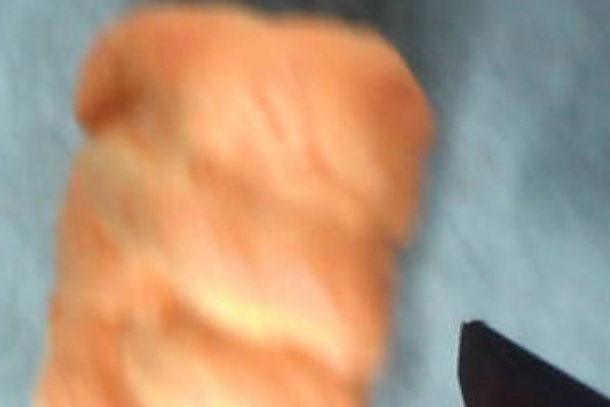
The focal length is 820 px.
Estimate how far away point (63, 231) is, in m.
0.137
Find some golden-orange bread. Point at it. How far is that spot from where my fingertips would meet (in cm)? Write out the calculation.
Where the fingertips would meet: pixel (204, 351), depth: about 12.3 cm
Golden-orange bread: pixel (228, 305), depth: about 11.4 cm
Ahead = object depth - fingertip depth = 11.4 - 12.3 = -0.9 cm
Right of the fingertips: about 0.3 cm
Down from the fingertips: about -0.9 cm
Straight-line distance = sqrt(ahead^2 + right^2 + down^2) = sqrt((-0.9)^2 + 0.3^2 + (-0.9)^2) = 1.3 cm
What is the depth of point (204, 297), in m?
0.115
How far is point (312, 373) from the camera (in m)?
0.116
